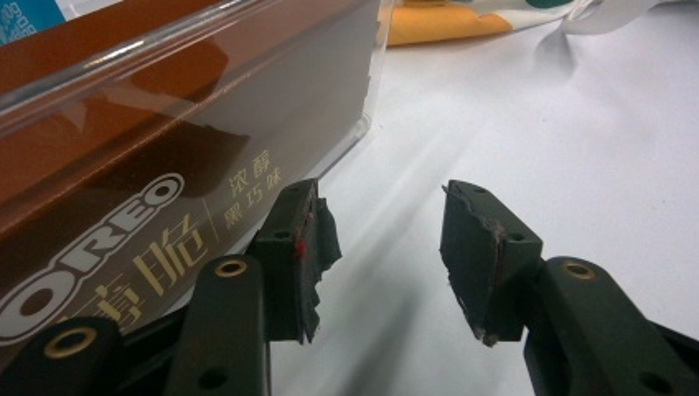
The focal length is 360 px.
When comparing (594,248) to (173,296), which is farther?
(594,248)

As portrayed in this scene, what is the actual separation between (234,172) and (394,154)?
0.080m

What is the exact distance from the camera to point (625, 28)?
0.819ft

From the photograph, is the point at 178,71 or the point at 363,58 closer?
the point at 178,71

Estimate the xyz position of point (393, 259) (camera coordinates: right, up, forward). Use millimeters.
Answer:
(16, -21, 123)

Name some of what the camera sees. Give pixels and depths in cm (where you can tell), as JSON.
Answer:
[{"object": "brown Oreo pack", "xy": [99, 240], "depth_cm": 6.7}, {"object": "clear plastic box", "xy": [246, 91]}]

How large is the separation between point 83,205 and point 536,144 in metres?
0.174

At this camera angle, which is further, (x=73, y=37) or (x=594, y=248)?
(x=594, y=248)

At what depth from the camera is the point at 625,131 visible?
0.592 feet

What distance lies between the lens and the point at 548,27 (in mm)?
241

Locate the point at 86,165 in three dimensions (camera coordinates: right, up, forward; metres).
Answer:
(-0.044, 0.005, 0.060)

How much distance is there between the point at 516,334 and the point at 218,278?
0.203ft

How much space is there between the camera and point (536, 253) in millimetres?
69

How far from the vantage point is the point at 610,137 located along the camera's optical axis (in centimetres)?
17.6

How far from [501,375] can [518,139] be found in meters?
0.108

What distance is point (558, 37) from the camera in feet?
0.767

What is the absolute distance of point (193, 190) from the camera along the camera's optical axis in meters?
0.083

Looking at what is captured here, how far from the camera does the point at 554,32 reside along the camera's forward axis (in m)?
0.238
